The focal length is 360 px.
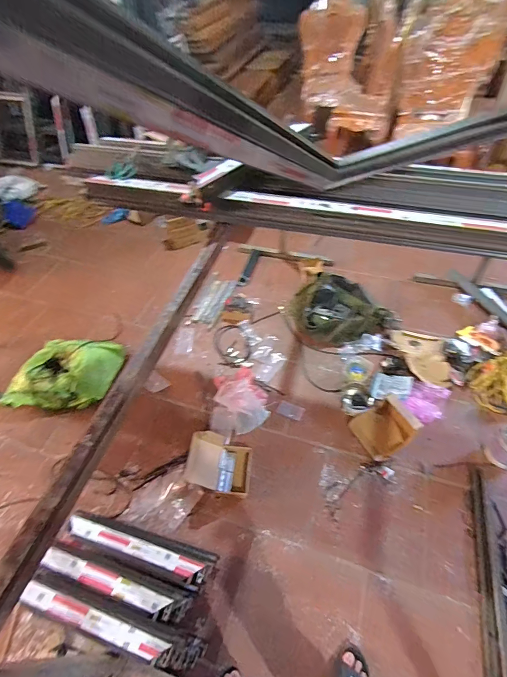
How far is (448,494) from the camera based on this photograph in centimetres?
142.2

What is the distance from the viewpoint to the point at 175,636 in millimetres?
1026

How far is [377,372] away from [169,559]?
1.19 meters

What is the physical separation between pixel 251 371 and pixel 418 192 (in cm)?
103.1

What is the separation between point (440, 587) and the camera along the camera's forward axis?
1.20 m

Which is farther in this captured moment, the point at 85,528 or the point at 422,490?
the point at 422,490

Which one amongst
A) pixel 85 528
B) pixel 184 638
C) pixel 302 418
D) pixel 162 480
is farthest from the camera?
pixel 302 418

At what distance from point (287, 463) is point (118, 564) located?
2.269ft

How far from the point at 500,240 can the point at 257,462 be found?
3.812 ft

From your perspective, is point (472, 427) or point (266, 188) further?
point (472, 427)

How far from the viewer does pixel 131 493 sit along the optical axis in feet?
4.66

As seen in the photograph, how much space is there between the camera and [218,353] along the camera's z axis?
1.86 meters

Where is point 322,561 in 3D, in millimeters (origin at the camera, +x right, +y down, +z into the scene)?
(246, 790, 1272)

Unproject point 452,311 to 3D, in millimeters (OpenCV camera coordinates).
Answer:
(1109, -153, 1998)

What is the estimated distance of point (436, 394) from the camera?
1.65 metres

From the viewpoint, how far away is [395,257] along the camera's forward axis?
7.599 feet

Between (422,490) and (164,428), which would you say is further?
(164,428)

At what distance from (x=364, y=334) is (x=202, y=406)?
2.988 ft

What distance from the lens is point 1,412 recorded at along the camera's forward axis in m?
1.60

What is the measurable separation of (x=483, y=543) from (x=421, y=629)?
0.37 meters

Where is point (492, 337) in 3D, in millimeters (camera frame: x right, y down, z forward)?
(1222, -4, 1829)

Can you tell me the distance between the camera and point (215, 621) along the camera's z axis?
1.17 meters

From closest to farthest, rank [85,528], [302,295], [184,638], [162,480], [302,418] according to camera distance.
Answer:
1. [184,638]
2. [85,528]
3. [162,480]
4. [302,418]
5. [302,295]
